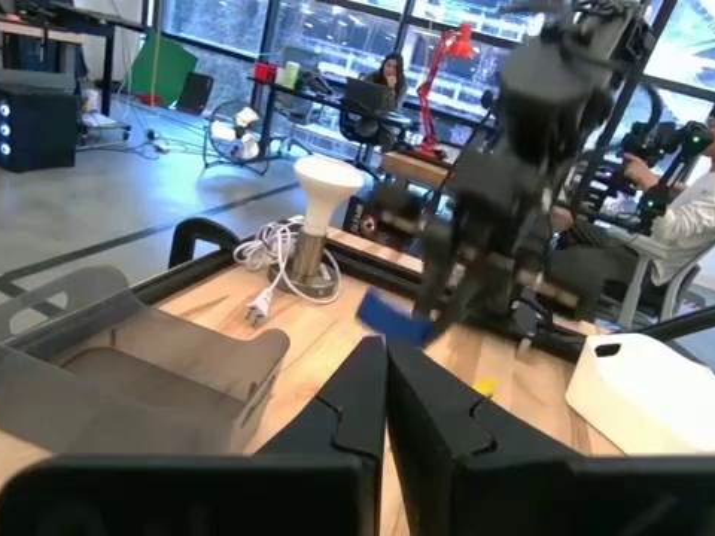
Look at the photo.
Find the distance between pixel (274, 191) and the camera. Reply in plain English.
The camera is separated from pixel (274, 191) by 414.0 centimeters.
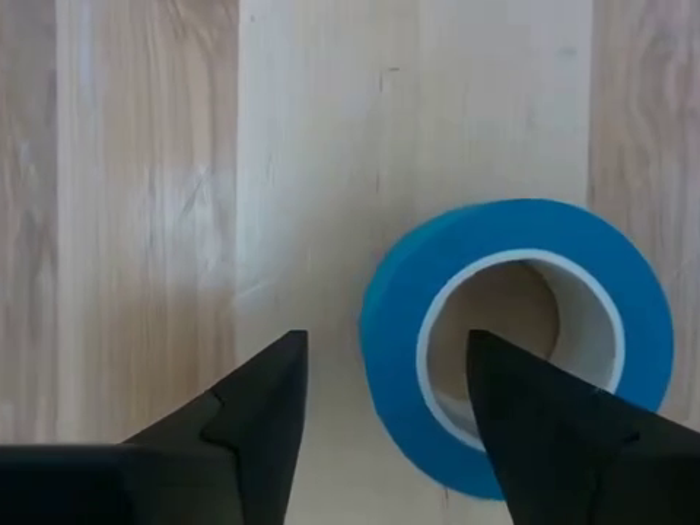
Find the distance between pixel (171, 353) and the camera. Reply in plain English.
The camera is separated from pixel (171, 353) by 11.6 centimeters.
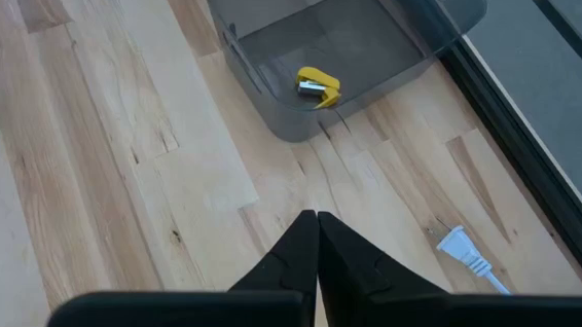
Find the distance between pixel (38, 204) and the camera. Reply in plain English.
The camera is separated from pixel (38, 204) by 26.3 centimeters.
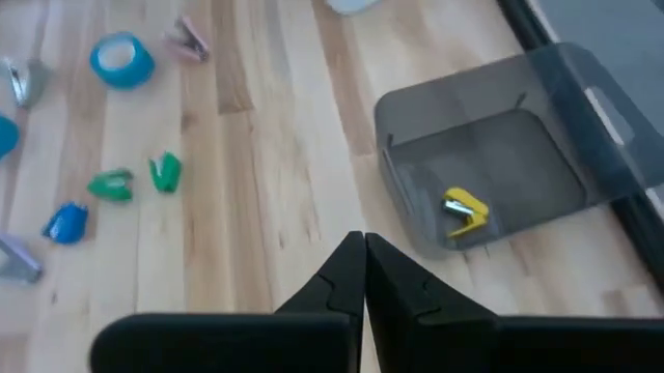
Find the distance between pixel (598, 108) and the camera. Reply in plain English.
The camera is separated from pixel (598, 108) by 29.0 centimeters.
